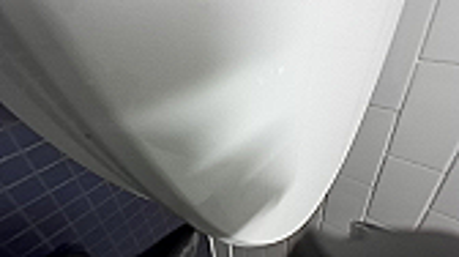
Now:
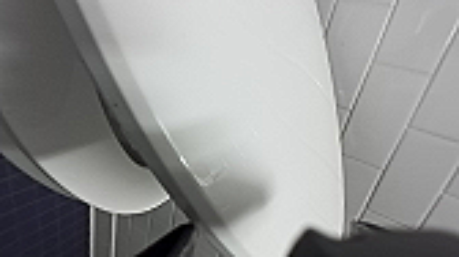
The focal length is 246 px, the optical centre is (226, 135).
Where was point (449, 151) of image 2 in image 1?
out of view
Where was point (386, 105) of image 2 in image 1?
out of view
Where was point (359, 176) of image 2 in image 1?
out of view
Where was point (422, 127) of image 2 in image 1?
out of view
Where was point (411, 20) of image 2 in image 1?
out of view
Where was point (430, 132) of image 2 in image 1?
out of view
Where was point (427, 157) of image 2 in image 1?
out of view
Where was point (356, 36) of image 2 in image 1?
out of view
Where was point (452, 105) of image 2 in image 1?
out of view
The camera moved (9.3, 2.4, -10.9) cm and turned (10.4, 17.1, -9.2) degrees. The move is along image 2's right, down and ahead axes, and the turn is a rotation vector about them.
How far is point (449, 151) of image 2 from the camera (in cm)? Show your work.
In image 1: out of view, so can't triangulate
Estimated depth ≈ 37.8 cm
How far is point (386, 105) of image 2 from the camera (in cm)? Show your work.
In image 1: out of view, so can't triangulate
Estimated depth ≈ 40.1 cm
